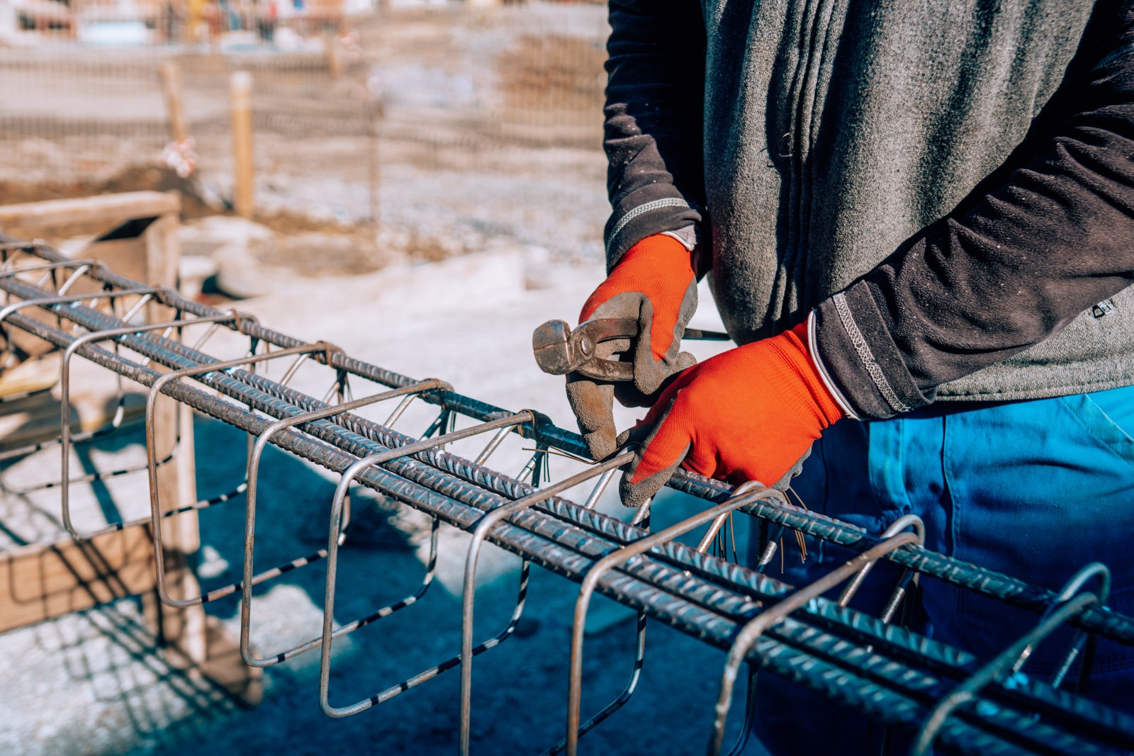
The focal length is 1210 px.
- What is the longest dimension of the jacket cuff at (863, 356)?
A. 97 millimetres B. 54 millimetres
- A. 97 millimetres
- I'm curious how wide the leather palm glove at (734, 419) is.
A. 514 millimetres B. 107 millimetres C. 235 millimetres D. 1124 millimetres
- B. 107 millimetres
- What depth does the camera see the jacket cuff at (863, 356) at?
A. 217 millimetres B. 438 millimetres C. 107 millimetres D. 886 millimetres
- D. 886 millimetres
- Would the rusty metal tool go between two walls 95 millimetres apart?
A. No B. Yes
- B. Yes
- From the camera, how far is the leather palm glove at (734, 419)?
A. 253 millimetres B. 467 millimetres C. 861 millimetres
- C. 861 millimetres
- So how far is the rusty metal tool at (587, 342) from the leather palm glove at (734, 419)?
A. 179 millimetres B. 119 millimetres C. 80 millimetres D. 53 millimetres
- B. 119 millimetres
